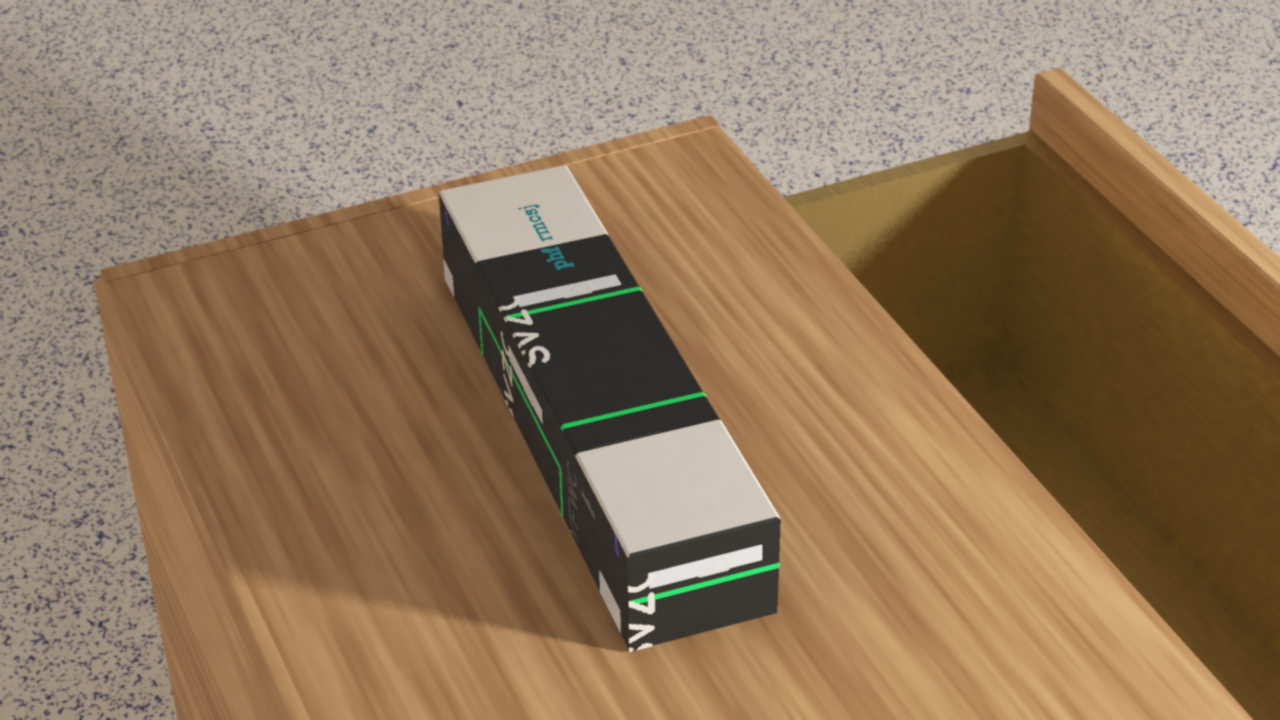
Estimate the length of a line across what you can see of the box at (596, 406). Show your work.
True size ≈ 5.7 cm
Edge pixels: (526, 442), (685, 363)
Apparent size = √((685 - 526)² + (442 - 363)²) = 178 px
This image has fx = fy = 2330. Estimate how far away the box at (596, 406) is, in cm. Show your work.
Distance = focal length · true size / apparent size = 2330 · 5.7 / 178 = 74.6 cm
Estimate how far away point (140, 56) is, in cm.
151.2
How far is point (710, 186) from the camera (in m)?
0.845
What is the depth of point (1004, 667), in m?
0.653
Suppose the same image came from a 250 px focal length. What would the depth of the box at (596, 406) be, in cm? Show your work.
Distance = focal length · true size / apparent size = 250 · 5.7 / 178 = 8.0 cm
